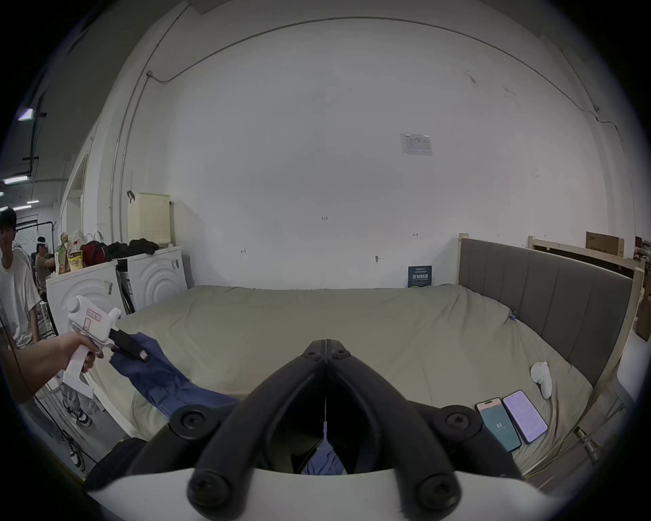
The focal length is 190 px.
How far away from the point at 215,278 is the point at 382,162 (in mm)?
1620

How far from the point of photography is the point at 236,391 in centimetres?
39.8

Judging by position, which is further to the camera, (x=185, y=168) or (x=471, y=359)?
(x=185, y=168)

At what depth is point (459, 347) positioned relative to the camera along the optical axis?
1.637ft

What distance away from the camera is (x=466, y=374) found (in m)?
0.384

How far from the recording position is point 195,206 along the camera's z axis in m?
1.425

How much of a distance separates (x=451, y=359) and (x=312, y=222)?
3.703ft

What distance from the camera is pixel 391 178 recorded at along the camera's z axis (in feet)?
3.880

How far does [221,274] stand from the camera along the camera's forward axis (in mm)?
1492

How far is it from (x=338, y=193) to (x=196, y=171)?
4.286ft

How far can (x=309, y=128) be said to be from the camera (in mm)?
1190

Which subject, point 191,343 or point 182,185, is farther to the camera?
point 182,185

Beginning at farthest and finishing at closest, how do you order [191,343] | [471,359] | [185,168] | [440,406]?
[185,168] → [191,343] → [471,359] → [440,406]

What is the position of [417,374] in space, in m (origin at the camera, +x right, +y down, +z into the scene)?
(0.256, 0.318, 0.439)

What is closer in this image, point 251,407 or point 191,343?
point 251,407

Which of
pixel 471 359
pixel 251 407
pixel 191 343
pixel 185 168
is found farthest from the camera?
pixel 185 168

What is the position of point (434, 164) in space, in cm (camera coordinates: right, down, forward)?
(76.7, -68.2, 111.4)

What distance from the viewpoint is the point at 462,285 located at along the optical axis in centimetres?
103.6

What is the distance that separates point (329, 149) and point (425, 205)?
2.526 ft

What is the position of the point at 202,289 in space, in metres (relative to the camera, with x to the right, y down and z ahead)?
(-0.950, 0.223, 1.279)

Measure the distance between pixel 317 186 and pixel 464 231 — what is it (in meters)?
1.111

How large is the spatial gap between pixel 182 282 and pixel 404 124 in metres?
2.184

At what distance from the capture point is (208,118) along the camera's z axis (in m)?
1.262
